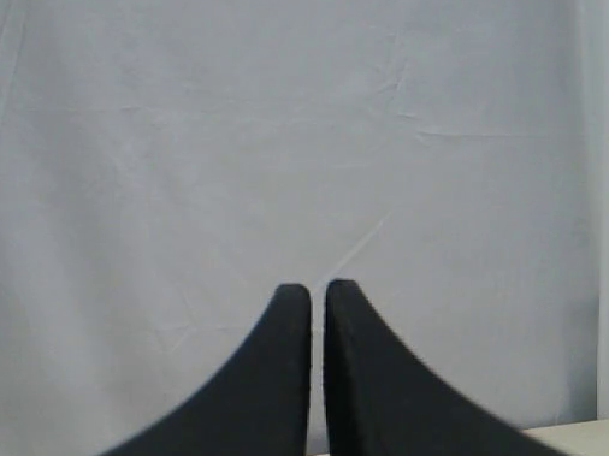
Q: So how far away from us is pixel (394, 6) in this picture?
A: 23.5 in
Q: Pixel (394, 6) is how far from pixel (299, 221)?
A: 9.9 in
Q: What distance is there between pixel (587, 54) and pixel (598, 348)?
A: 13.6 in
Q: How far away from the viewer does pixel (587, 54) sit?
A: 24.2 in
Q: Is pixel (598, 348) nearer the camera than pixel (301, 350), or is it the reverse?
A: Pixel (301, 350)
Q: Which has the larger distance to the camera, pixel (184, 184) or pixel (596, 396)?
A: Pixel (596, 396)
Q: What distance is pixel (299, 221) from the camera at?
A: 26.3 in
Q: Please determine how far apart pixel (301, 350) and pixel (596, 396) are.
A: 30.4 in
